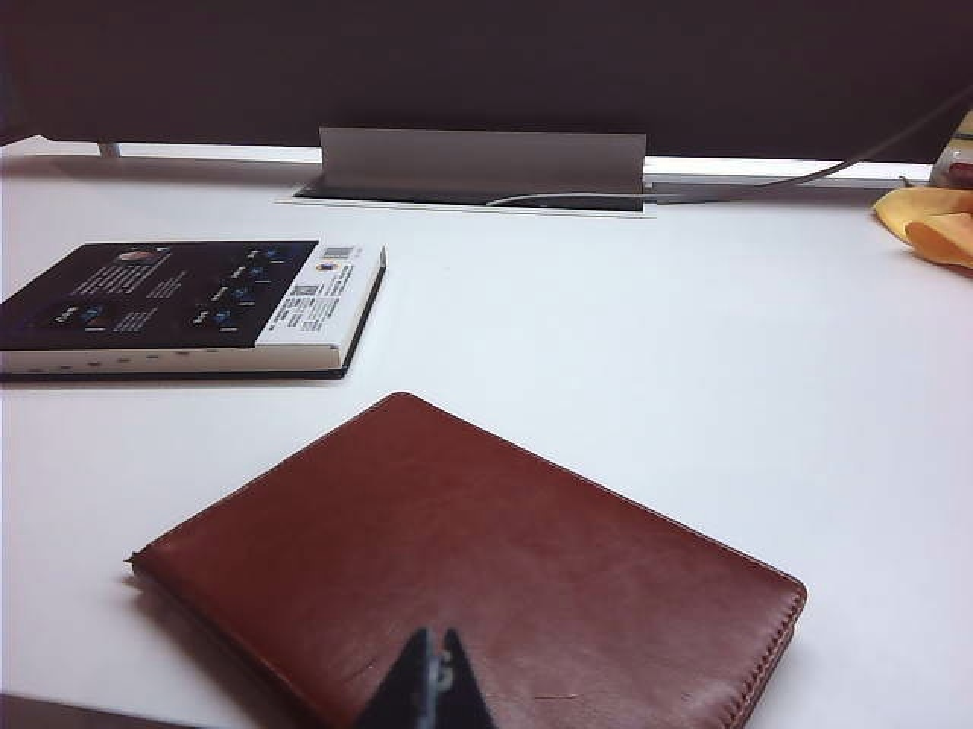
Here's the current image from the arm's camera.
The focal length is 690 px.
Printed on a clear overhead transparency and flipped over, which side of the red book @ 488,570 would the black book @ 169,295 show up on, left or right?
right
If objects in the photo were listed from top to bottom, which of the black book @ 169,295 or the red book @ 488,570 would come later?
the red book
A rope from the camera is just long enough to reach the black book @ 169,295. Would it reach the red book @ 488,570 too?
yes
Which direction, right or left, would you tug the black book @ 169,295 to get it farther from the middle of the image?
left
